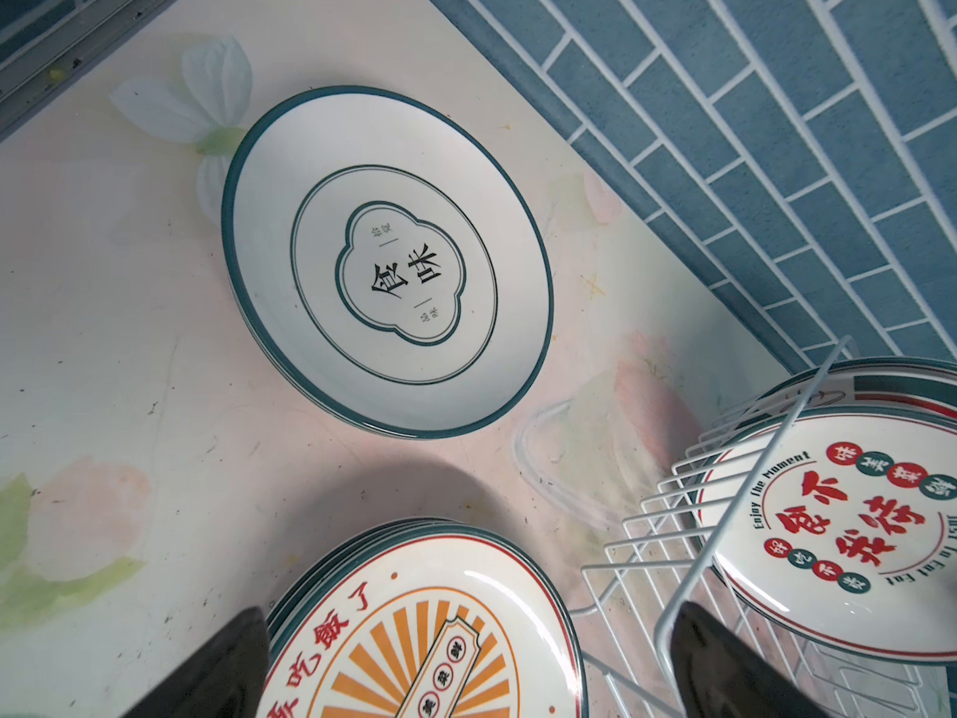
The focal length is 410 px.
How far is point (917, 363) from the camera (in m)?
0.273
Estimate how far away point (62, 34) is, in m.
0.251
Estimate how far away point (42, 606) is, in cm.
16.3
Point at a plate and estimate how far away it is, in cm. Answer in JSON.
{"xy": [387, 260], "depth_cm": 25.3}
